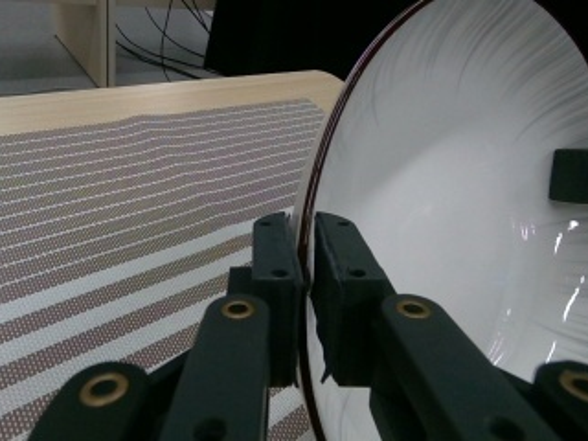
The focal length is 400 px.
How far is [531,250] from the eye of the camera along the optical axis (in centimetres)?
19.2

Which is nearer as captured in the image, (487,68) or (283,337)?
(283,337)

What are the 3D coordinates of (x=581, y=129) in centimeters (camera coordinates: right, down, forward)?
(12.8, -4.0, 18.4)

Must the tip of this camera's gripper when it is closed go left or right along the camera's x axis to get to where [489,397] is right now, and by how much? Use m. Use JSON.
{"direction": "right", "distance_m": 0.022}

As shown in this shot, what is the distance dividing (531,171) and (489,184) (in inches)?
0.90

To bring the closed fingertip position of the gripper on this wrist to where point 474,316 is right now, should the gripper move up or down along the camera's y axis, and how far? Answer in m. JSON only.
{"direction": "down", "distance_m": 0.034}

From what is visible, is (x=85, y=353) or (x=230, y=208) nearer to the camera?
(x=85, y=353)

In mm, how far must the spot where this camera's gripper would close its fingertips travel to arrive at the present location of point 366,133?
46

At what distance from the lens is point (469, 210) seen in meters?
0.182

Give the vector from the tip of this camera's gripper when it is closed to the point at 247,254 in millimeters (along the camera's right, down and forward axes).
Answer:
(-36, 16, 162)

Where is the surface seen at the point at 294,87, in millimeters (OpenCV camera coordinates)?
(0, -171, 512)

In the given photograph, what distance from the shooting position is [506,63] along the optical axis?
165mm

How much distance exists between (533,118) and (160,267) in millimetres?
213

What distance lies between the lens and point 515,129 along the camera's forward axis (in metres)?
0.182

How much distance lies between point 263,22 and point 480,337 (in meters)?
1.391

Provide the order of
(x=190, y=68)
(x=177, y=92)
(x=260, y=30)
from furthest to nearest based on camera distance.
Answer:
(x=190, y=68), (x=260, y=30), (x=177, y=92)

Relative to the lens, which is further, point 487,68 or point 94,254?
point 94,254

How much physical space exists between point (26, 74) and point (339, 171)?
1831 mm

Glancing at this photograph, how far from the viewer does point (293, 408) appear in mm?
207

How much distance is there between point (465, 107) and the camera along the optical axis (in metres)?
0.167

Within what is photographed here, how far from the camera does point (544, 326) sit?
0.604 feet

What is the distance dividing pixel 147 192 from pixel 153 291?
0.090m

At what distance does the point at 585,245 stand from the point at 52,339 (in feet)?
0.852

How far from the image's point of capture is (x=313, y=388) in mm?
90

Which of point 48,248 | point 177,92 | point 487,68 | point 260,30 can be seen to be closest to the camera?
point 487,68

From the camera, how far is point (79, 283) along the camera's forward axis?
0.220 m

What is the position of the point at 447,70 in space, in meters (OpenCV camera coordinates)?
(0.055, -0.054, 0.146)
